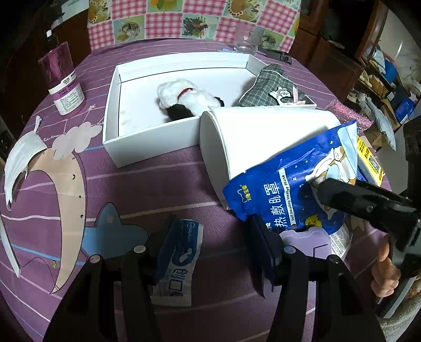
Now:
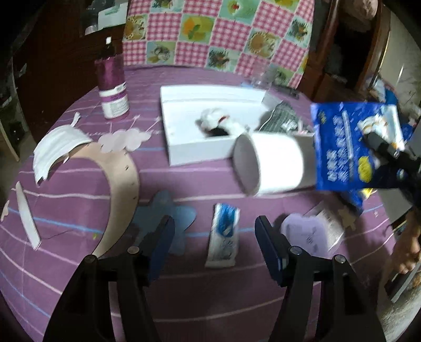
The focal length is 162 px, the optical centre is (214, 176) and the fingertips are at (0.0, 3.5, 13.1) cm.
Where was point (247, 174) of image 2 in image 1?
[213, 173]
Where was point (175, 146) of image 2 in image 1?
[116, 141]
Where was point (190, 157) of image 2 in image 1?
[141, 153]
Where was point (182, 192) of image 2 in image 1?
[129, 205]
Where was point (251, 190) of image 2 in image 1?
[221, 195]
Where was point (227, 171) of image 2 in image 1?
[190, 168]
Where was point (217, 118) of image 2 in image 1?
[177, 92]
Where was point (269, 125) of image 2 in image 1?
[253, 93]
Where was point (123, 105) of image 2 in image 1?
[75, 97]
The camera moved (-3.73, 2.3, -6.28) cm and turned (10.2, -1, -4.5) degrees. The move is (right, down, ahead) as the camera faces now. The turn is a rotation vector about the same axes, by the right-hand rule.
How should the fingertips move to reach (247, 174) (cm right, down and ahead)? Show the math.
Same point in image 1: (213, 173)
Lens distortion: small
With the camera's turn undone = (213, 173) rotated by (-10.2, 1, 4.5) degrees = (215, 202)
Shift in x = 215 - 247 = -32 px
Pixels from centre = 215 - 214 = 1 px
Depth = (focal length * move right - pixels from centre * move ahead) / shift = (162 * (-3.73) - 1 * (-6.28)) / (-32) = (-604.26 - (-6.28)) / (-32) = -597.98 / (-32) = 18.7 cm
Right of the camera ≈ 4.0 cm
Down from the camera ≈ -0.2 cm
From the fingertips = (right, down, depth) - fingertips = (4.0, -0.2, 18.7) - (0.0, 3.5, 13.1) = (4.0, -3.7, 5.6) cm
Between the fingers? no
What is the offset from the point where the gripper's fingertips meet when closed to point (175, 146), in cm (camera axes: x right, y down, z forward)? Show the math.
Same point in image 1: (116, 141)
Lens distortion: too large to triangulate
Estimated depth ≈ 18.3 cm
Right of the camera = (x - centre x) * depth / focal length = (175 - 214) * 18.3 / 162 = -4.4 cm
Down from the camera = (y - centre y) * depth / focal length = (146 - 176) * 18.3 / 162 = -3.4 cm
From the fingertips = (right, down, depth) - fingertips = (-4.4, -3.4, 18.3) - (0.0, 3.5, 13.1) = (-4.4, -6.9, 5.2) cm
Between the fingers? no
